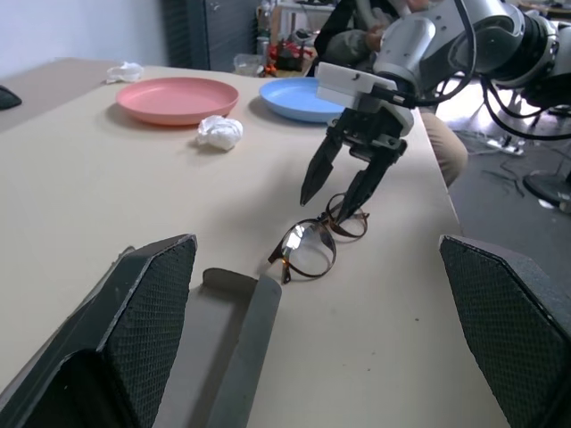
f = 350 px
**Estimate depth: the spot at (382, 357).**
~22.8 cm

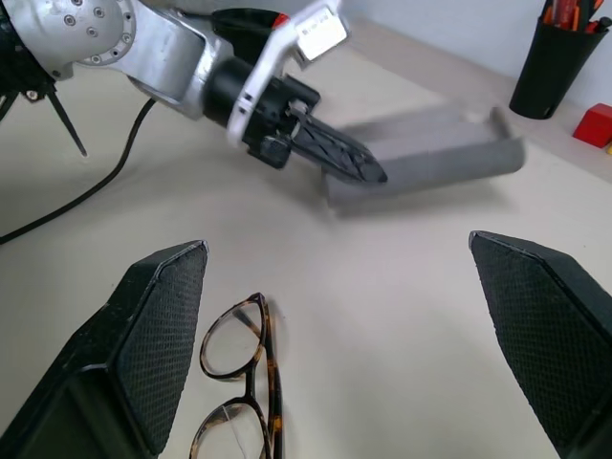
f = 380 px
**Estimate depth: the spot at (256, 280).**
~27.6 cm

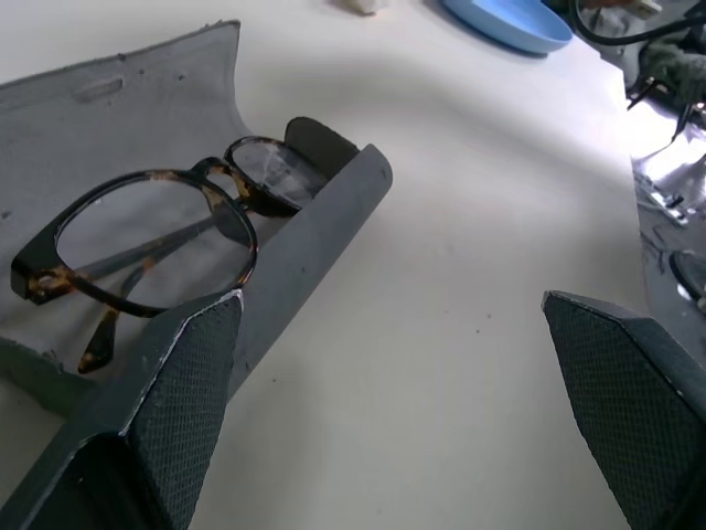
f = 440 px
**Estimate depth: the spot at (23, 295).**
~10.9 cm

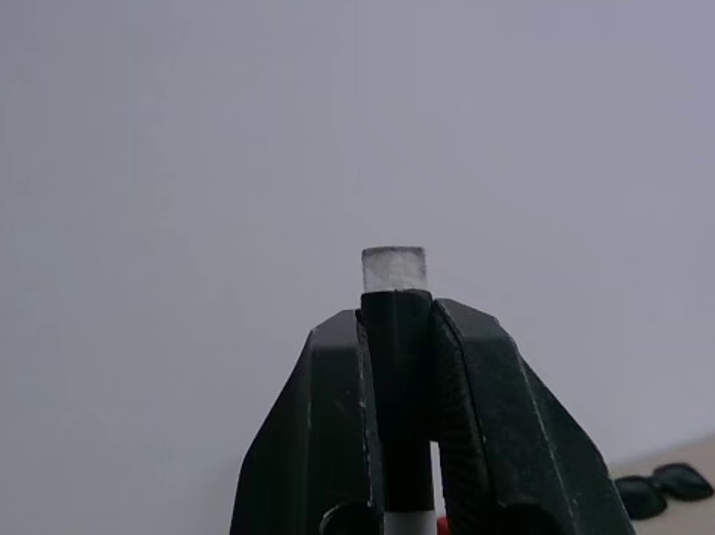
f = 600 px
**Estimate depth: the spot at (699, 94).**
~82.6 cm

